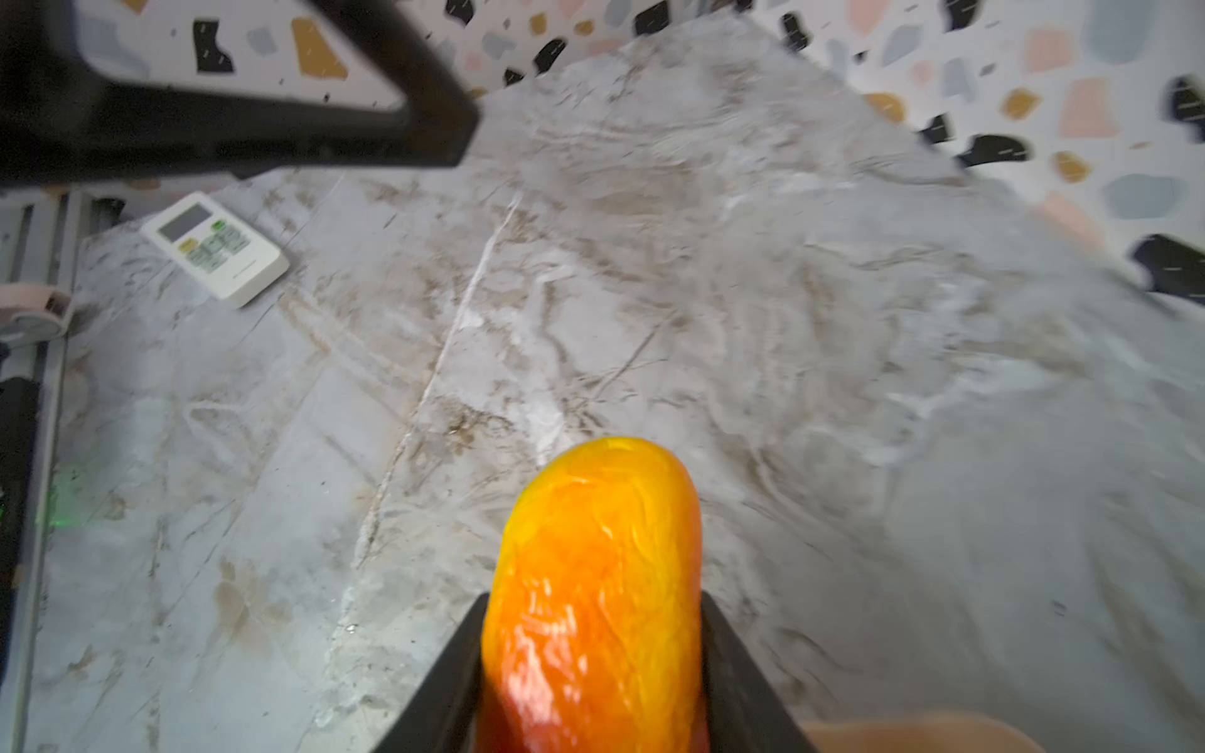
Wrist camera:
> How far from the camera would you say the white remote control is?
Looking through the camera, the white remote control is about 32.9 cm away.
